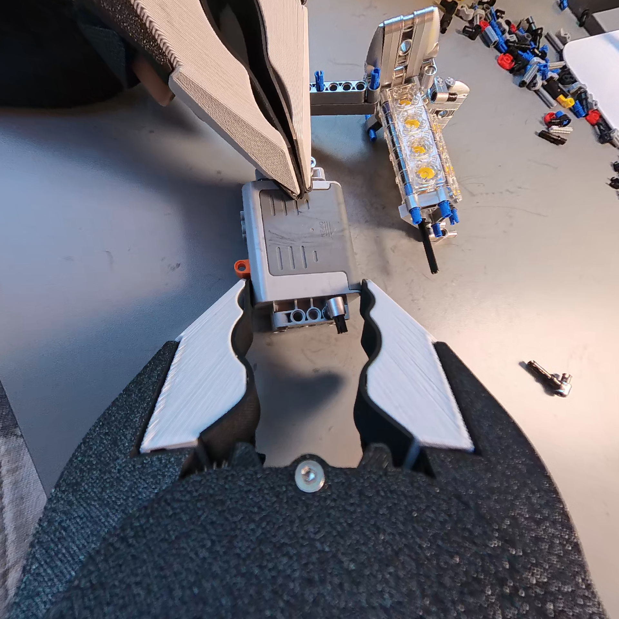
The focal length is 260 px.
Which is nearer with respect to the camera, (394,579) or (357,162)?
(394,579)

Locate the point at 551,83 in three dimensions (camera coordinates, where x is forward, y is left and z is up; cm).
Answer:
(23.9, -22.3, 20.8)

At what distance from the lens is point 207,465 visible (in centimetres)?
6.5

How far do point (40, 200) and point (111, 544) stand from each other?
0.586ft

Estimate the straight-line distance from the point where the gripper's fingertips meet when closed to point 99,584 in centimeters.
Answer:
13.0

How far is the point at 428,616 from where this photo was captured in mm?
37

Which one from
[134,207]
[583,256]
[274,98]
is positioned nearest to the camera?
[274,98]

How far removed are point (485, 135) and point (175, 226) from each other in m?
0.26

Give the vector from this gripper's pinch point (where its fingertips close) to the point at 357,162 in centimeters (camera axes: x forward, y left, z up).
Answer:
(3.6, -3.4, 9.2)

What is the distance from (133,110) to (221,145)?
0.06 m

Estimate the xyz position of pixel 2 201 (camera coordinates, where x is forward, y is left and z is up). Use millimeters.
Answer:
(137, 162, 57)

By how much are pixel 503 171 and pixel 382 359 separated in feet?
0.75

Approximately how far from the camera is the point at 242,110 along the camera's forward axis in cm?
10.1

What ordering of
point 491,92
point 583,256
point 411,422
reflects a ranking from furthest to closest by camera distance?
point 491,92, point 583,256, point 411,422

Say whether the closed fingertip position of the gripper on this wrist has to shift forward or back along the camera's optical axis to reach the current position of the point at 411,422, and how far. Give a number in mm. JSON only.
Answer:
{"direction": "back", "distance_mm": 86}

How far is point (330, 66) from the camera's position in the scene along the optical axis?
203 millimetres

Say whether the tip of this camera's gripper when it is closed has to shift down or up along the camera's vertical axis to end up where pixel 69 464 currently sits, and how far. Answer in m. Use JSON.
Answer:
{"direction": "down", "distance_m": 0.049}

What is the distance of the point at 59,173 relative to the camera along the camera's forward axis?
0.478 ft

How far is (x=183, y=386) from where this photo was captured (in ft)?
0.25

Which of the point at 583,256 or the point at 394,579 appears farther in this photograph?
the point at 583,256

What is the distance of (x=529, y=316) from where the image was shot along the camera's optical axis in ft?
0.62

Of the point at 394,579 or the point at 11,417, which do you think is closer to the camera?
the point at 394,579

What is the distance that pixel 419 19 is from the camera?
0.13 metres

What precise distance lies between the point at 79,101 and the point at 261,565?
23.6 cm

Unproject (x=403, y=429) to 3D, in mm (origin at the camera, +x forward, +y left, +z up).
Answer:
(64, -23, -30)

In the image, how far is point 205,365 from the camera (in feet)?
0.27

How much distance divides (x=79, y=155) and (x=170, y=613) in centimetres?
20.7
